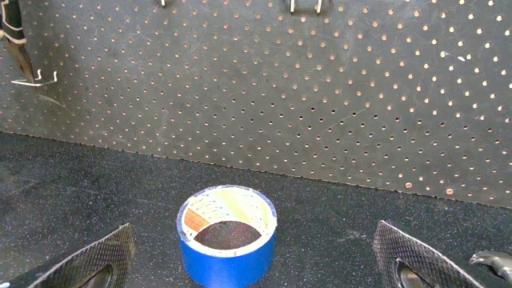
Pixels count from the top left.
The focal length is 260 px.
the tape roll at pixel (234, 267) forward offset from the fingertips along the gripper's pointing direction = 2.8 in
end effector to the pegboard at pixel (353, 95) axial = 9.2 in
sideways and up-down gripper shift to the tape roll = 0.7 in to the left and 4.7 in down
the pegboard sideways distance from gripper = 4.5 in to the right
